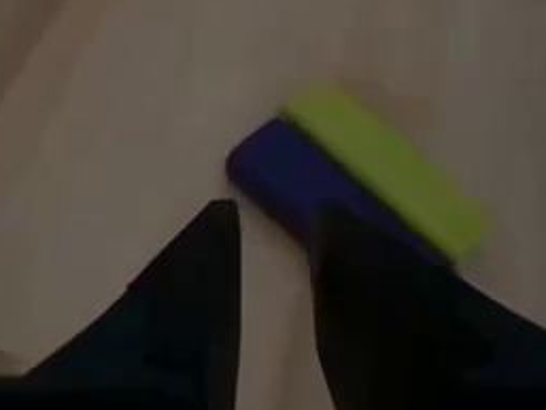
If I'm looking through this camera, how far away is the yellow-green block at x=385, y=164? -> approx. 22.7cm
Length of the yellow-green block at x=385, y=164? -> approx. 7.4cm
